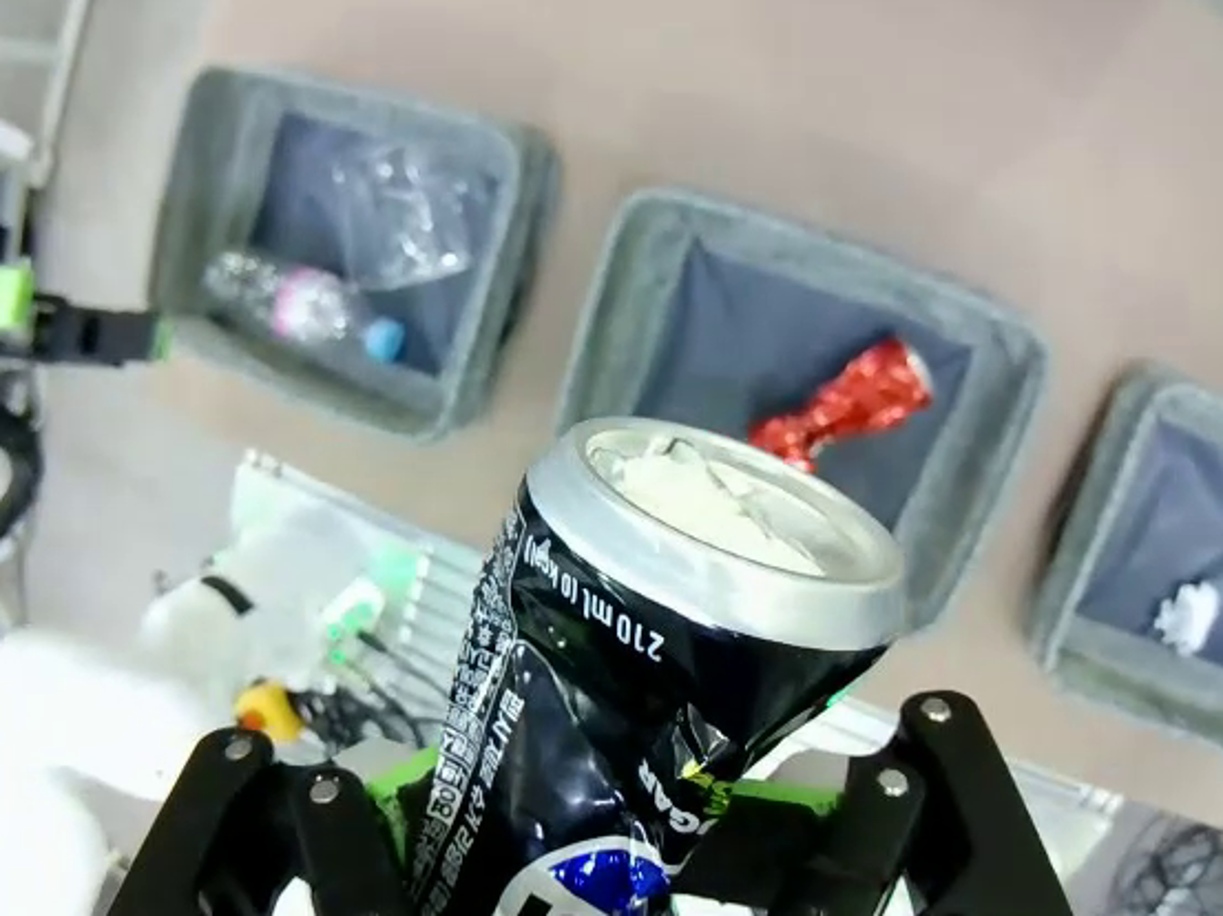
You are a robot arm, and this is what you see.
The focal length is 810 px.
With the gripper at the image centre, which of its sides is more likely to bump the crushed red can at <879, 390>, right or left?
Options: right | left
right
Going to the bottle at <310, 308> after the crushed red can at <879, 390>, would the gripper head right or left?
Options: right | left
left
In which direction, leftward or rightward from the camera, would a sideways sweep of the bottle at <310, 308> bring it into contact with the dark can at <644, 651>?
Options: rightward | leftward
rightward
